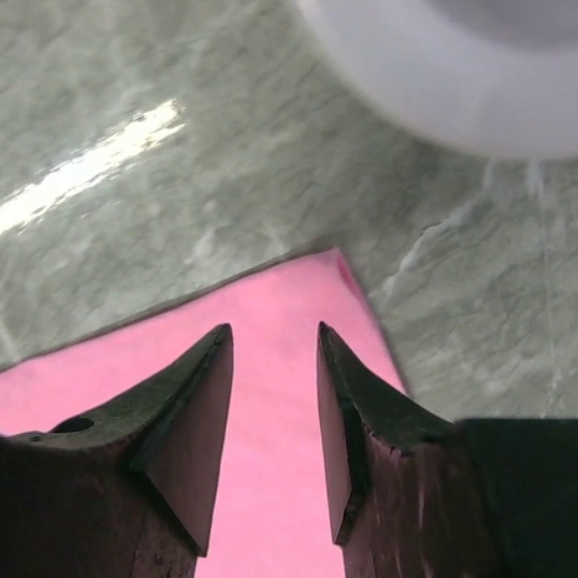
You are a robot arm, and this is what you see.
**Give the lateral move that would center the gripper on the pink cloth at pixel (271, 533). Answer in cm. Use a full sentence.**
Relative to the jaws, the side-to-side position of the pink cloth at pixel (271, 533) is 0.4 cm left.

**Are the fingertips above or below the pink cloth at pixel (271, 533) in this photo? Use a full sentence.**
The fingertips appear above the pink cloth at pixel (271, 533) in the photo.

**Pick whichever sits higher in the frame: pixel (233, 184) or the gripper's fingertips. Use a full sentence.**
Pixel (233, 184) is higher in the frame.

